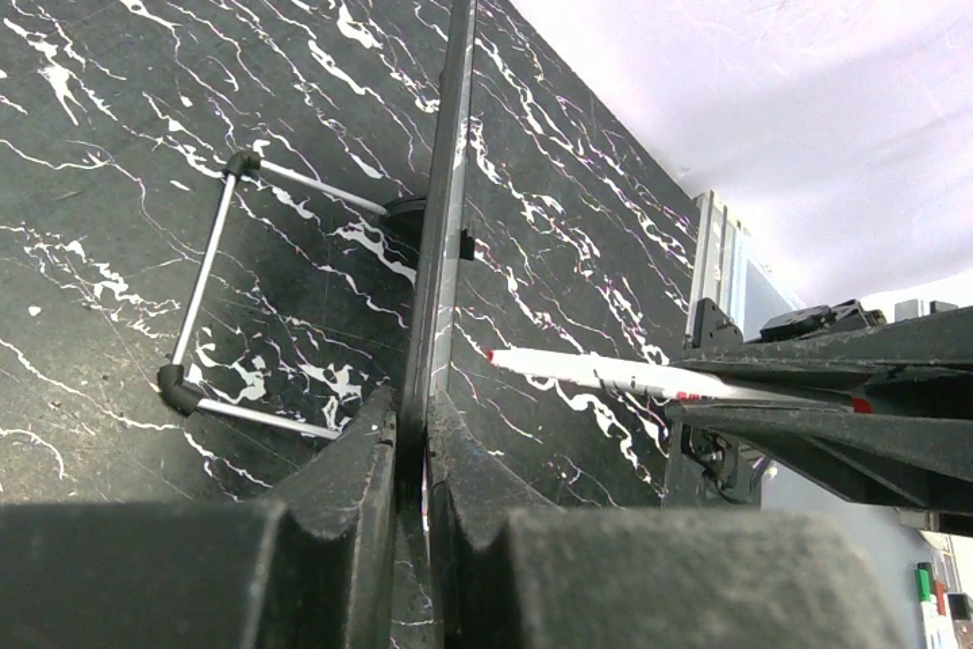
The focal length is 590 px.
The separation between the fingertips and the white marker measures 3.2 inches.
